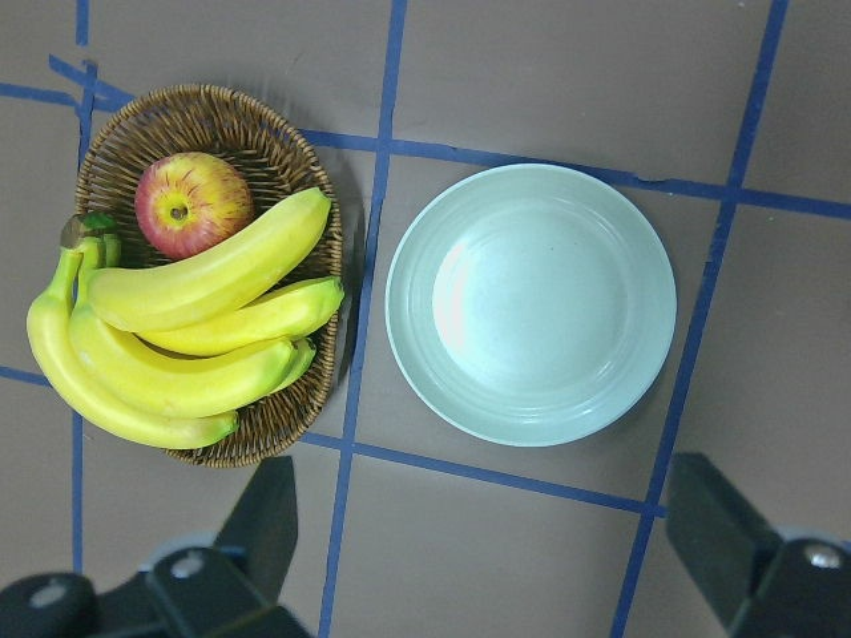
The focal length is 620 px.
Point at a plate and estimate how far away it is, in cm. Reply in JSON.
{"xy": [529, 299], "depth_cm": 44.1}
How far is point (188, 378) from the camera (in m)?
0.42
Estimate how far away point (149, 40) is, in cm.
45.4
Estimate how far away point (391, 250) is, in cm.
45.7
